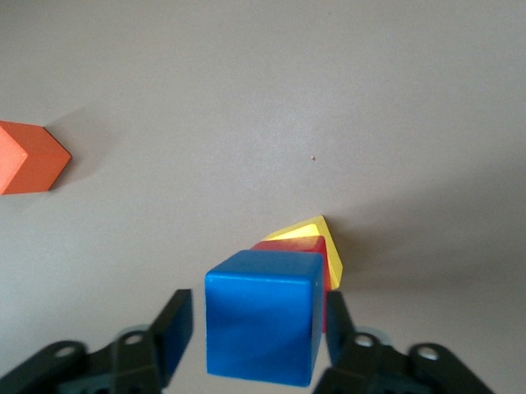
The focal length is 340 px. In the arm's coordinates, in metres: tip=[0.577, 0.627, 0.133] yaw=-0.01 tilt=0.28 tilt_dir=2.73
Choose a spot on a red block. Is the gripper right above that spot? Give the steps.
Red block: pixel (298, 246)
Spot straight below the gripper: (261, 308)
Gap right in the picture ≈ 0.007 m
Gap up in the picture ≈ 0.020 m
Picture right, in the arm's axes = (cos(yaw), sin(yaw)) = (cos(-0.01), sin(-0.01)) = (1.000, -0.010)
Picture up, in the arm's axes = (-sin(yaw), cos(yaw)) = (0.010, 1.000)
Move = gap right × picture right + gap up × picture up = 0.007 × (1.000, -0.010) + 0.020 × (0.010, 1.000) = (0.007, 0.020) m
New position = tip + move = (0.577, 0.627) + (0.007, 0.020) = (0.584, 0.647) m
Distance to move = √(0.007² + 0.020²) = 0.021 m
Lined up (within 0.02 m)? 0.021 ≥ 0.02, so no
